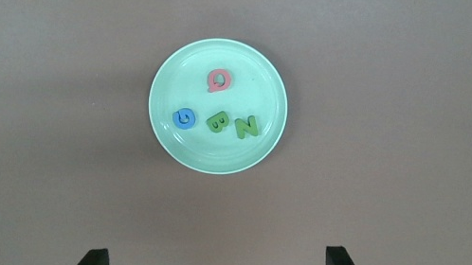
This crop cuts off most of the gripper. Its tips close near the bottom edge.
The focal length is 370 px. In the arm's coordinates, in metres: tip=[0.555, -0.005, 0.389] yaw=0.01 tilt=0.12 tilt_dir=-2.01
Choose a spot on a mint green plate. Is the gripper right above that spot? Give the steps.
Mint green plate: at (255, 93)
Where the gripper would land: (246, 102)
Offset right in the picture: about 0.014 m
Offset up in the picture: about 0.014 m
Picture right, in the arm's axes = (cos(yaw), sin(yaw)) = (cos(0.01), sin(0.01)) = (1.000, 0.010)
Picture up, in the arm's axes = (-sin(yaw), cos(yaw)) = (-0.010, 1.000)
Move = offset right * picture right + offset up * picture up = 0.014 * (1.000, 0.010) + 0.014 * (-0.010, 1.000) = (0.014, 0.014) m
New position = tip + move = (0.555, -0.005) + (0.014, 0.014) = (0.569, 0.009) m
Length of the move = sqrt(0.014^2 + 0.014^2) = 0.01980 m
Lined up (within 0.02 m)? 0.01980 < 0.02, so yes
